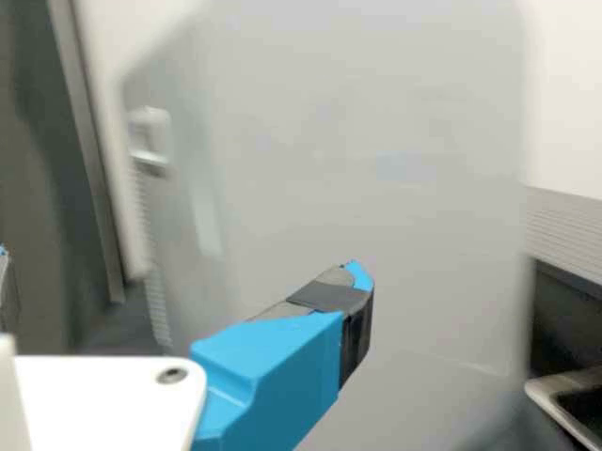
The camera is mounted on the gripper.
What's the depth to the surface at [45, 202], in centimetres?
91.5 cm
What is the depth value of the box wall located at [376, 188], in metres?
0.263 m
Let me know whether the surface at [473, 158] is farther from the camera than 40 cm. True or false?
false
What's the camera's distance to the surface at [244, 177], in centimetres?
22.3 cm
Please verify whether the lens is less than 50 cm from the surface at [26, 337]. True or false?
false
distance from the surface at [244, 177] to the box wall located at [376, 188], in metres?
0.087 m
